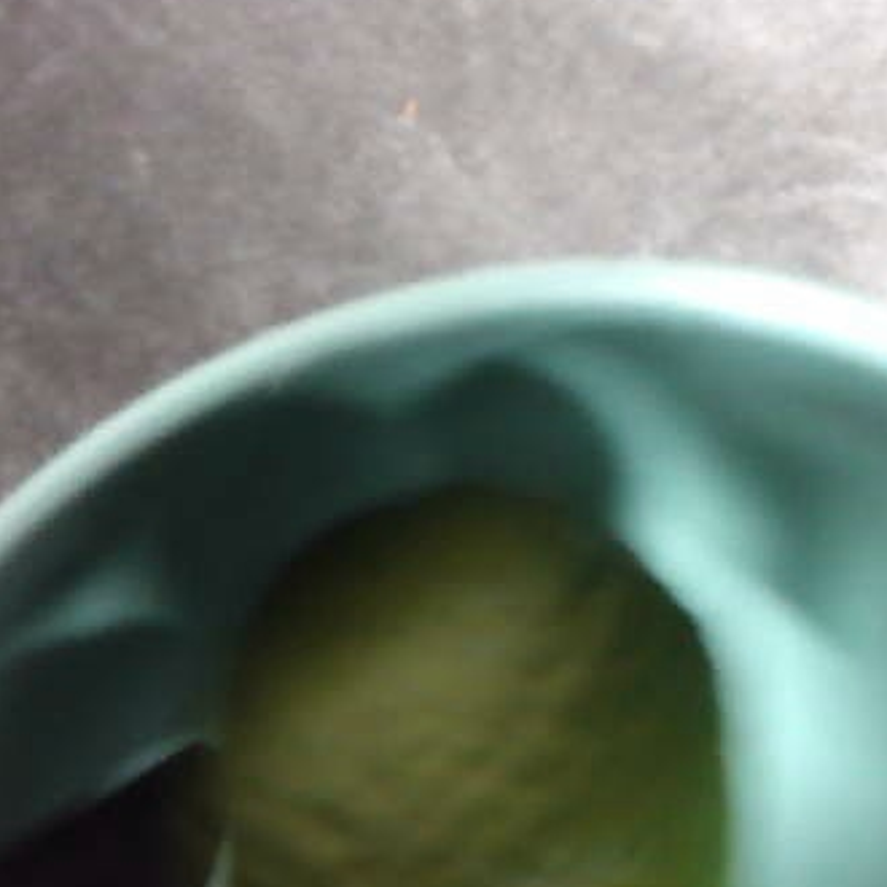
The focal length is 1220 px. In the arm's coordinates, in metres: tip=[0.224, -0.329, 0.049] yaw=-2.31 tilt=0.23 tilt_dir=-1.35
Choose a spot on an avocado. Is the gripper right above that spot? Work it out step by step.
Avocado: at (469, 813)
Spot straight below the gripper: (578, 769)
Offset right in the picture ≈ -0.011 m
Offset up in the picture ≈ 0.006 m (measured parallel to the ground, though from here the point appears below the landing spot)
Picture right, in the arm's axes = (cos(yaw), sin(yaw)) = (cos(-2.31), sin(-2.31)) = (-0.674, -0.739)
Picture up, in the arm's axes = (-sin(yaw), cos(yaw)) = (0.739, -0.674)
Move = offset right * picture right + offset up * picture up = -0.011 * (-0.674, -0.739) + 0.006 * (0.739, -0.674) = (0.012, 0.004) m
Goal = tip + move = (0.224, -0.329) + (0.012, 0.004) = (0.236, -0.325) m
Length of the move = sqrt(0.012^2 + 0.004^2) = 0.013 m
Lined up (within 0.02 m)? 0.013 < 0.02, so yes
